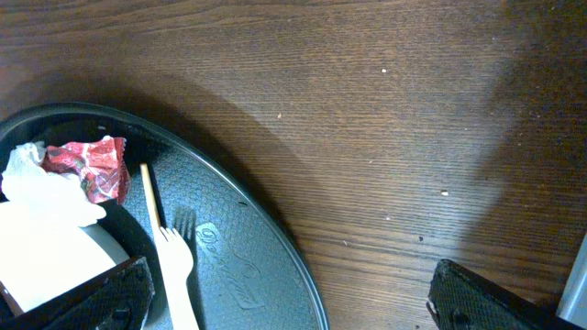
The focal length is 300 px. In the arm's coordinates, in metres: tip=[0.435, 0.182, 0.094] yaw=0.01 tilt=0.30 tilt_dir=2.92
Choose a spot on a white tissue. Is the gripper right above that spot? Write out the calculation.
White tissue: at (43, 192)
Going straight down, the gripper lands at: (338, 165)
Error right in the image ≈ -0.233 m
Error up in the image ≈ -0.041 m
Image right, in the arm's axes = (cos(yaw), sin(yaw)) = (cos(0.01), sin(0.01)) = (1.000, 0.010)
Image up, in the arm's axes = (-sin(yaw), cos(yaw)) = (-0.010, 1.000)
Move = error right × image right + error up × image up = -0.233 × (1.000, 0.010) + (-0.041) × (-0.010, 1.000) = (-0.233, -0.043) m
Target = tip + move = (0.435, 0.182) + (-0.233, -0.043) = (0.202, 0.139) m
Length of the move = √((-0.233)² + (-0.043)²) = 0.237 m
Lined up (within 0.02 m)? 0.237 ≥ 0.02, so no
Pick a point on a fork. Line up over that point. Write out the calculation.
Fork: at (176, 259)
Going straight down, the gripper lands at: (338, 165)
Error right in the image ≈ -0.131 m
Error up in the image ≈ -0.101 m
Image right, in the arm's axes = (cos(yaw), sin(yaw)) = (cos(0.01), sin(0.01)) = (1.000, 0.010)
Image up, in the arm's axes = (-sin(yaw), cos(yaw)) = (-0.010, 1.000)
Move = error right × image right + error up × image up = -0.131 × (1.000, 0.010) + (-0.101) × (-0.010, 1.000) = (-0.130, -0.102) m
Target = tip + move = (0.435, 0.182) + (-0.130, -0.102) = (0.305, 0.080) m
Length of the move = √((-0.130)² + (-0.102)²) = 0.165 m
Lined up before moving (within 0.02 m)? 0.165 ≥ 0.02, so no
